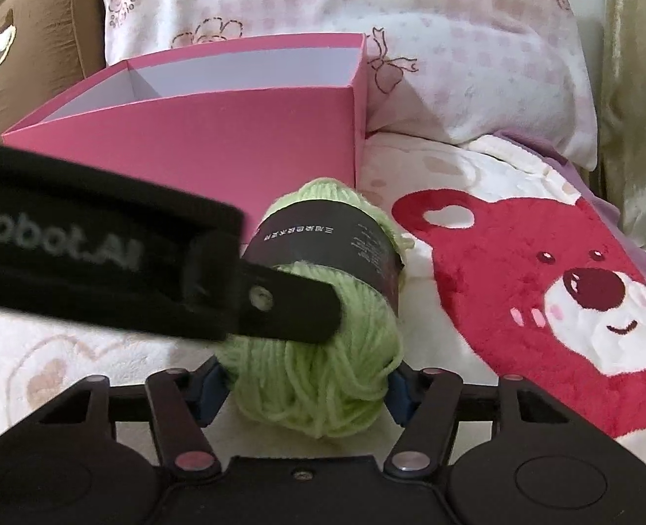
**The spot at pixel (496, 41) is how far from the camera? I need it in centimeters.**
roughly 29.8 cm

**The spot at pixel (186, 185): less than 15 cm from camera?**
no

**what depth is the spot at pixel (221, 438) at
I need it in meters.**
roughly 0.137 m

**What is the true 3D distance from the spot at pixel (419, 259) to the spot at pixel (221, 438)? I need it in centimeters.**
roughly 15.0 cm

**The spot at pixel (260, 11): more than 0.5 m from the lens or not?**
no

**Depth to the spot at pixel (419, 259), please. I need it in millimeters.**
roughly 218 mm

